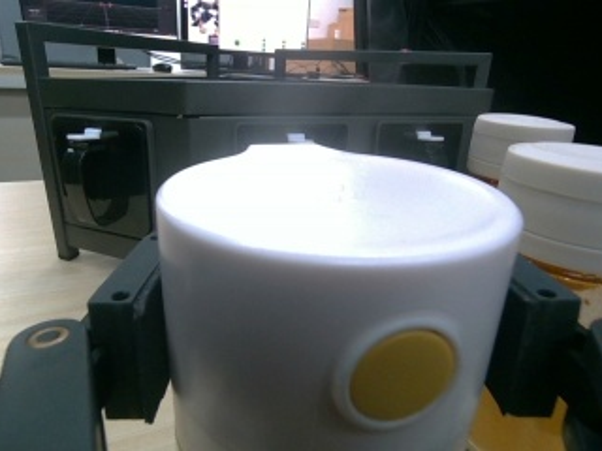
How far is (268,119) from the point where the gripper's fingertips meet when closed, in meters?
0.150

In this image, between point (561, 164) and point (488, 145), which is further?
point (488, 145)

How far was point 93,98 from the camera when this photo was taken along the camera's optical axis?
251 mm

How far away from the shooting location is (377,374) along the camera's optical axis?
59mm

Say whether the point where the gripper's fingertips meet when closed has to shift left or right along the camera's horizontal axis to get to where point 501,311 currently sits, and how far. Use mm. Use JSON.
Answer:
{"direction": "right", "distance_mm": 32}

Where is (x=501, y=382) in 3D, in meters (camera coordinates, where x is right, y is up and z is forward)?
(0.037, -0.029, 0.078)

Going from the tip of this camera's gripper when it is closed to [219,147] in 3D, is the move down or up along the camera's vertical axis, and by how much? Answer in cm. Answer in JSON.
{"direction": "up", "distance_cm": 5.3}

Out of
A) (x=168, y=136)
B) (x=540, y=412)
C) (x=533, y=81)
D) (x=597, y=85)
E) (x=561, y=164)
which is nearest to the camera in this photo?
(x=540, y=412)

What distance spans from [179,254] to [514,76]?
1607 mm

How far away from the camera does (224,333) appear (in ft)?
0.196

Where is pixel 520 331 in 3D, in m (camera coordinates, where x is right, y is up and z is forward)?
(0.038, -0.018, 0.073)

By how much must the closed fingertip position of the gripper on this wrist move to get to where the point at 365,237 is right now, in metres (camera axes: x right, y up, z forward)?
(0.007, 0.006, -0.055)

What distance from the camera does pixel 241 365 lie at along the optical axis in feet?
0.198

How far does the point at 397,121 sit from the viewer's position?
28.6 centimetres

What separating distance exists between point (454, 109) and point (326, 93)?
0.350 feet

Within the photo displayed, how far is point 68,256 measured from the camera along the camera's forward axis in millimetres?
371

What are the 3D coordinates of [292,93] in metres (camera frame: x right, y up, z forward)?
(-0.005, 0.079, 0.246)

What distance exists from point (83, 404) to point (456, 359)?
0.175 ft

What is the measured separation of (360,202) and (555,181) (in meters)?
0.088

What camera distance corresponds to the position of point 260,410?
0.062 m

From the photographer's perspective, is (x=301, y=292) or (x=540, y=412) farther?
(x=540, y=412)

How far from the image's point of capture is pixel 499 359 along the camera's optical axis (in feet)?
0.258

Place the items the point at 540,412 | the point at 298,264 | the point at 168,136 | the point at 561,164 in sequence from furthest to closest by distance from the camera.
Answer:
the point at 168,136, the point at 561,164, the point at 540,412, the point at 298,264

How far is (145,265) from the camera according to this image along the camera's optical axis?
0.081 metres

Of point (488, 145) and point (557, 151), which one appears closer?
point (557, 151)

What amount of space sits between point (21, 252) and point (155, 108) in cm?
26.8

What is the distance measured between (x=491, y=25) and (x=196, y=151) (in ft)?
5.048
